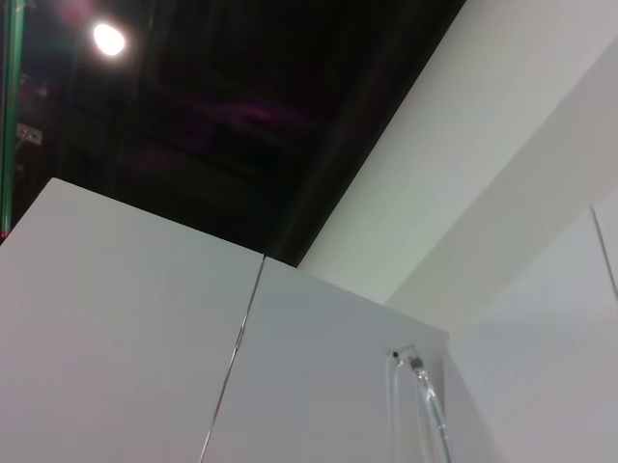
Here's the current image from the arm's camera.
The estimated depth of the spot at pixel (552, 128) from the camera is 1.3 metres.
The range from the camera to the spot at pixel (400, 176) is 2.3 metres.
In this image, the depth of the spot at pixel (31, 120) is roughly 3.8 metres.
Between the spot at pixel (270, 331) and the spot at pixel (552, 128), the distance is 0.8 metres.
From the viewpoint of this photo, the spot at pixel (270, 331) is 1.0 metres away.
